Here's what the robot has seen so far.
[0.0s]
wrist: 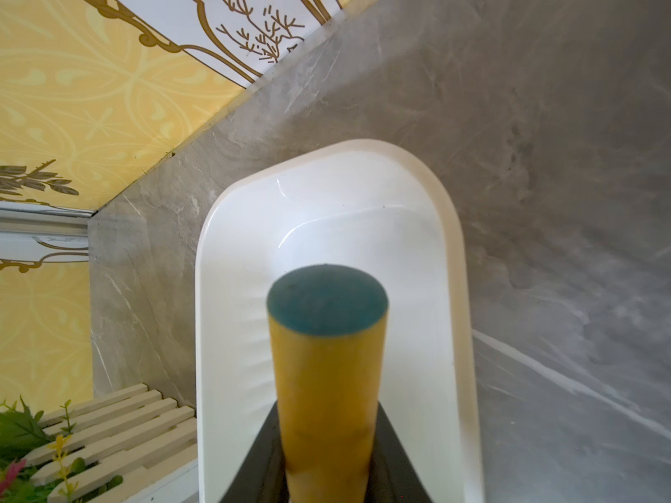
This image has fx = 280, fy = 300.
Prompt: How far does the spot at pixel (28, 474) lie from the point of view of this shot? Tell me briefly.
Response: Close to 0.192 m.

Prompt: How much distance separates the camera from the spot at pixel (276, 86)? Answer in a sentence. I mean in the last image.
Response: Its depth is about 0.245 m.

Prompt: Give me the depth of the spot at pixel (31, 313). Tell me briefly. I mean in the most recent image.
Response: Maybe 0.472 m.

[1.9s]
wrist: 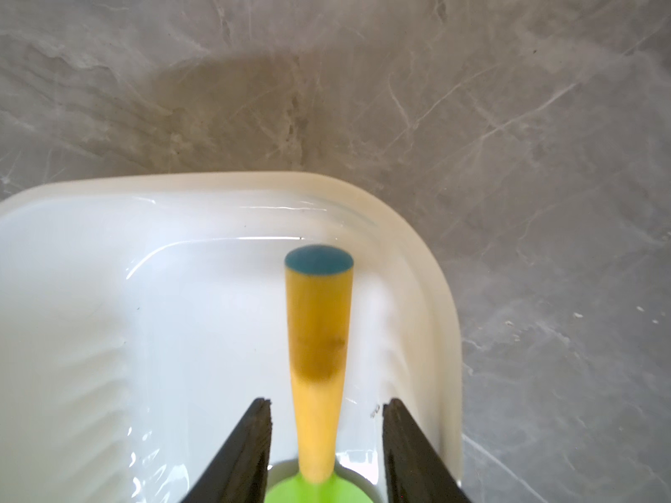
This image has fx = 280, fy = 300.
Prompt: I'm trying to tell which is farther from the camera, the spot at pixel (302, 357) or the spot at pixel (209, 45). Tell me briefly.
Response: Looks like the spot at pixel (209, 45).

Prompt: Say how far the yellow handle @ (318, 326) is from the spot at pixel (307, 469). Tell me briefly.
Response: 0.078 m

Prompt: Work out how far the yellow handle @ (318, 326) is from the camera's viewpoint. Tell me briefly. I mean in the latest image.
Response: Estimated at 0.108 m.

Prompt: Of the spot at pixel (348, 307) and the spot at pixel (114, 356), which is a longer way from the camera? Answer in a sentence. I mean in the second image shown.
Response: The spot at pixel (114, 356) is deeper.

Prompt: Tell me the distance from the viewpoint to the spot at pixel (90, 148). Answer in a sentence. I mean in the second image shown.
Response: The camera is 0.145 m from the spot at pixel (90, 148).

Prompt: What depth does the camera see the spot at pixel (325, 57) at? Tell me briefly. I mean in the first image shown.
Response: 0.218 m or so.

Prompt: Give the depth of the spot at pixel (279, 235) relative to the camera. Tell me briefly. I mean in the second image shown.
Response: Somewhere near 0.143 m.

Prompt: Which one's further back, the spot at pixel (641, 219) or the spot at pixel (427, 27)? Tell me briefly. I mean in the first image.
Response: Probably the spot at pixel (427, 27).

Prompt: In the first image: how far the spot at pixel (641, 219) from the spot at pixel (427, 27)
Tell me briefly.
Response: ~0.144 m

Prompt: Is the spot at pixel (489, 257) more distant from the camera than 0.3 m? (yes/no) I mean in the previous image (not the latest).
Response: No.

